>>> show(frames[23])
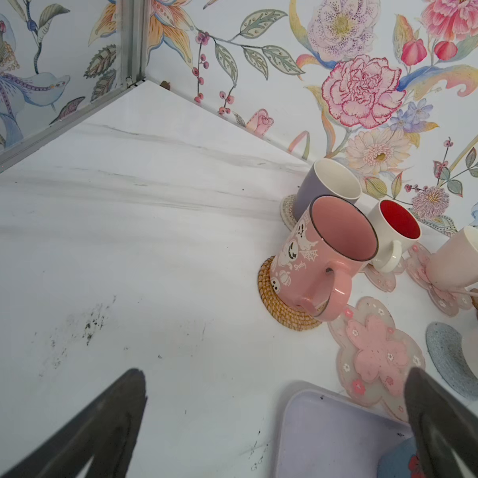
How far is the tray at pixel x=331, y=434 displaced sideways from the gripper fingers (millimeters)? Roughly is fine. right by 59
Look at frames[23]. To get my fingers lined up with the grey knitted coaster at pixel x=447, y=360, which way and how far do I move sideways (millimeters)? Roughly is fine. right by 262
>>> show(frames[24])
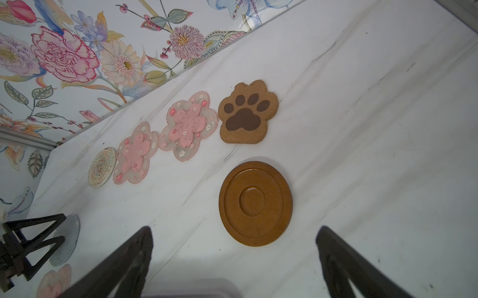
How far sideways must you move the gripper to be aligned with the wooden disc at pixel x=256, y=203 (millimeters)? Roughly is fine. right by 36
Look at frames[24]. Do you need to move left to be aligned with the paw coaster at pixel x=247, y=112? No
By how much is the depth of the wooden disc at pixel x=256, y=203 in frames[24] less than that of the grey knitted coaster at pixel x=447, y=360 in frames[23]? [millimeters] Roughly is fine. 161
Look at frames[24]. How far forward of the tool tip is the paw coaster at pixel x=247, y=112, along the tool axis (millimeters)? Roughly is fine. 232
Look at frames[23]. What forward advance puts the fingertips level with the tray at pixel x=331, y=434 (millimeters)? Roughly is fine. 97
